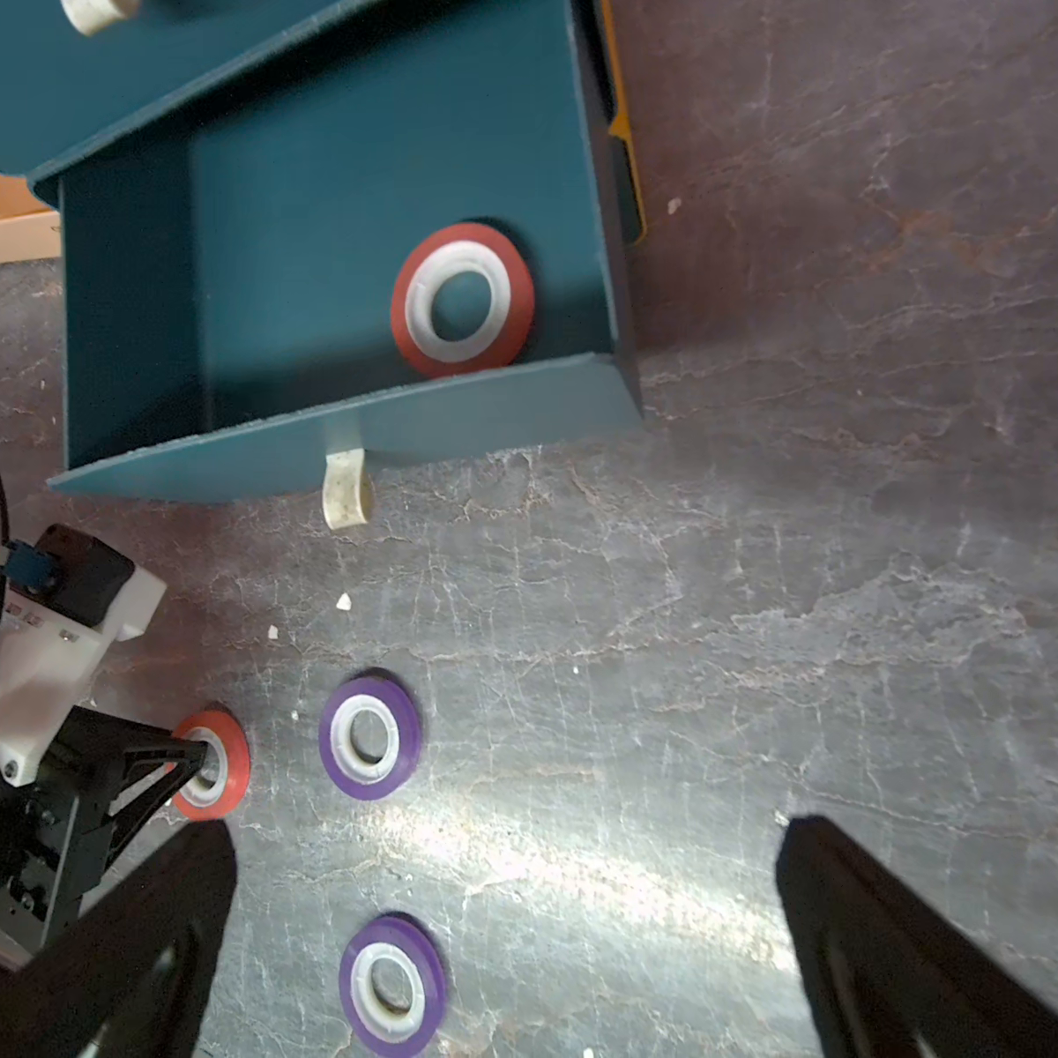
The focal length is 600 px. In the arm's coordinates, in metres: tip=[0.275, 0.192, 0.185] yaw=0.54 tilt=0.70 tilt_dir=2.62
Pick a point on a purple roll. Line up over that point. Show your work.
Purple roll: pixel (392, 942)
Where the gripper would land: (652, 698)
Offset right in the image ≈ -0.121 m
Offset up in the image ≈ -0.110 m
Image right, in the arm's axes = (cos(yaw), sin(yaw)) = (cos(0.54), sin(0.54)) = (0.858, 0.514)
Image up, in the arm's axes = (-sin(yaw), cos(yaw)) = (-0.514, 0.858)
Move = offset right × image right + offset up × image up = -0.121 × (0.858, 0.514) + (-0.110) × (-0.514, 0.858) = (-0.047, -0.157) m
Goal = tip + move = (0.275, 0.192) + (-0.047, -0.157) = (0.228, 0.035) m
Distance to move = √((-0.047)² + (-0.157)²) = 0.164 m
Lined up before the move (within 0.02 m)? 0.164 ≥ 0.02, so no
